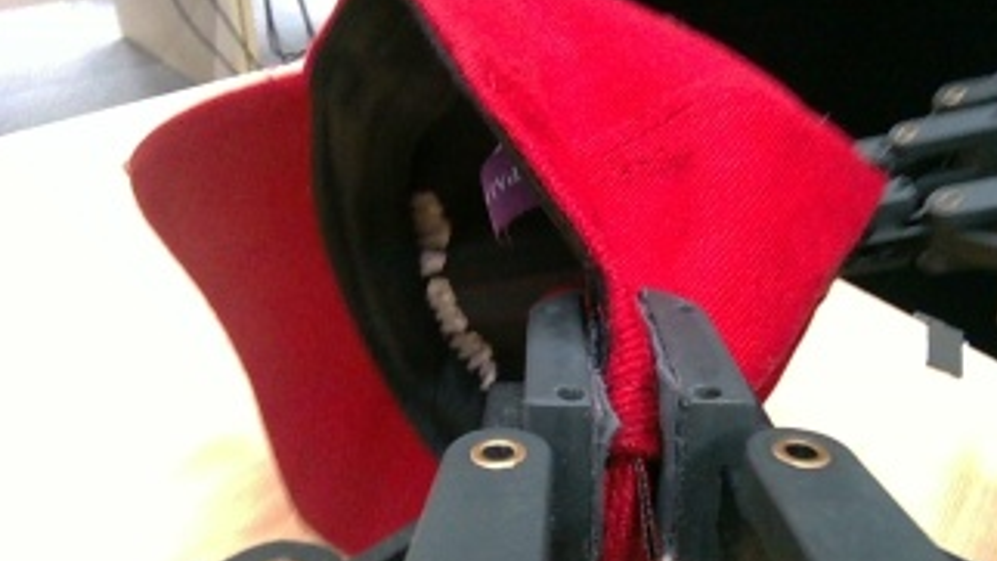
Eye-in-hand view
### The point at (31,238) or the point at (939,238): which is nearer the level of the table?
The point at (31,238).

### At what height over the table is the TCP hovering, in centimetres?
About 17.3 centimeters.

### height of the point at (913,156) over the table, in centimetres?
About 17.5 centimeters.

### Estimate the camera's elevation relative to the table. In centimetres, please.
About 25.2 centimeters.

